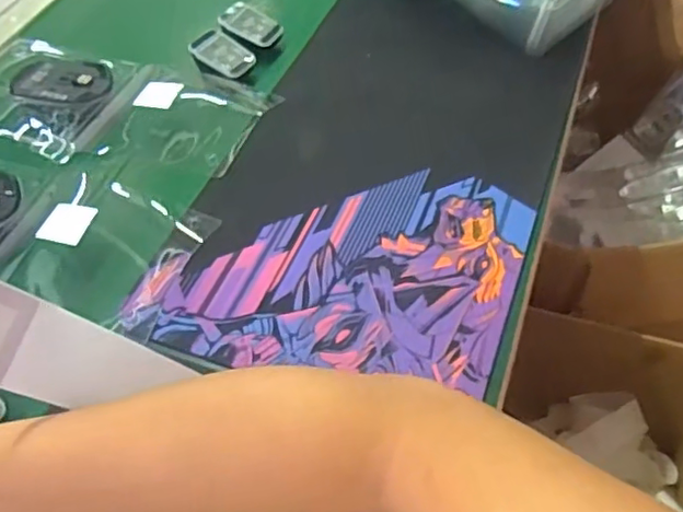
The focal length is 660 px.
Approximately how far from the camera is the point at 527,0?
710 mm

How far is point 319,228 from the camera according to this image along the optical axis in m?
0.579

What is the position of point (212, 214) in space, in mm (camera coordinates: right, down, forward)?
(-115, -37, 587)

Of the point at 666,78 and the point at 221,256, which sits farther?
the point at 666,78

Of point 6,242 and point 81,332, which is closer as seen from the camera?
point 81,332

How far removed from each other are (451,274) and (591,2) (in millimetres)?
383

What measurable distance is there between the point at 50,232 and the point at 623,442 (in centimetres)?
75.1

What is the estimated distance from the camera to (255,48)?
731 mm

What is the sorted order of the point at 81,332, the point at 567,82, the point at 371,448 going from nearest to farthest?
the point at 371,448, the point at 81,332, the point at 567,82

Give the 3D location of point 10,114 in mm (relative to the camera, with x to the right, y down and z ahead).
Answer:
(-338, -145, 671)

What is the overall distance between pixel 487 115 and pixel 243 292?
304mm

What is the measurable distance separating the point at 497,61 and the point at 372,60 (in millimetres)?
134

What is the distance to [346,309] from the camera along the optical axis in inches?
20.73

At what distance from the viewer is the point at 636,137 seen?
1.106m

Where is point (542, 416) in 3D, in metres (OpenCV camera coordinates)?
(0.303, 0.242, 0.992)

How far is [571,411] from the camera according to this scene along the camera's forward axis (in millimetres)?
966

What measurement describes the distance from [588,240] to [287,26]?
0.565 meters

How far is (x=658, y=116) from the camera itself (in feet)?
3.572

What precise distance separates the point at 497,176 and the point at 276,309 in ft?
0.780

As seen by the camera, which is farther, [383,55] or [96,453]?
[383,55]

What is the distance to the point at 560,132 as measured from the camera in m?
0.624

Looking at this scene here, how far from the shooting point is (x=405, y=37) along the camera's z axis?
741 mm

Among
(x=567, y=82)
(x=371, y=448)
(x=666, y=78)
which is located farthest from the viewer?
(x=666, y=78)
